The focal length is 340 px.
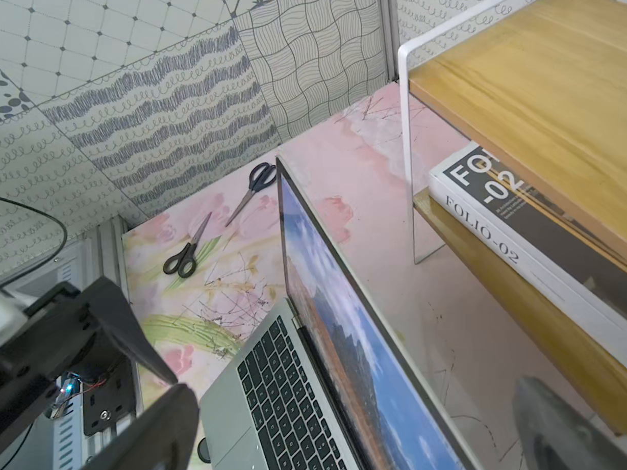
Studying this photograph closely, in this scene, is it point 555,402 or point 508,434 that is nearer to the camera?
point 555,402

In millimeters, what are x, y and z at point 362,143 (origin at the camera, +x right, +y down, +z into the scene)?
(113, -191, 737)

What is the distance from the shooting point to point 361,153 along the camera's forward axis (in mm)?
720

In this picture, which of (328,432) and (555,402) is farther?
(328,432)

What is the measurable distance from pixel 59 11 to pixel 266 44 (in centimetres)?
32.8

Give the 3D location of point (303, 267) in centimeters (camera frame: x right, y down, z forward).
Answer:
(-0.7, 2.6, 32.3)

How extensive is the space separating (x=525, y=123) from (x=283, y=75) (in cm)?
63.1

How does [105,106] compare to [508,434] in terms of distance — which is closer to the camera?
[508,434]

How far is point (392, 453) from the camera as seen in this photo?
9.75 inches

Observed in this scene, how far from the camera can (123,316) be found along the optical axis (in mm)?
271

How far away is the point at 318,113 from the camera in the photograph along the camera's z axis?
2.821 feet

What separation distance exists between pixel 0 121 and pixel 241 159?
414mm

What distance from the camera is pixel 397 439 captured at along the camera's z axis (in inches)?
8.95

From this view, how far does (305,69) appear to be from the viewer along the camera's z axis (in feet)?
2.513

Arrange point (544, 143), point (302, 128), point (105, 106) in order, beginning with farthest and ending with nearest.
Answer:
point (302, 128)
point (105, 106)
point (544, 143)

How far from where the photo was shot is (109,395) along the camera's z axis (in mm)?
580

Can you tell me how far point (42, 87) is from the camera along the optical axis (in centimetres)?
59.7

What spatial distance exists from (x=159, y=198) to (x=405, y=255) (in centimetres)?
58.0

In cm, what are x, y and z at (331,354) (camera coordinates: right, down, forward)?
(1.9, 9.9, 31.9)

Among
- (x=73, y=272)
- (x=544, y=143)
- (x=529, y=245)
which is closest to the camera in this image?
(x=544, y=143)

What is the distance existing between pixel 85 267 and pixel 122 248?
0.242ft

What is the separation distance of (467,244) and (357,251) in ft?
0.811

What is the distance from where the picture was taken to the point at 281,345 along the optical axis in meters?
0.435
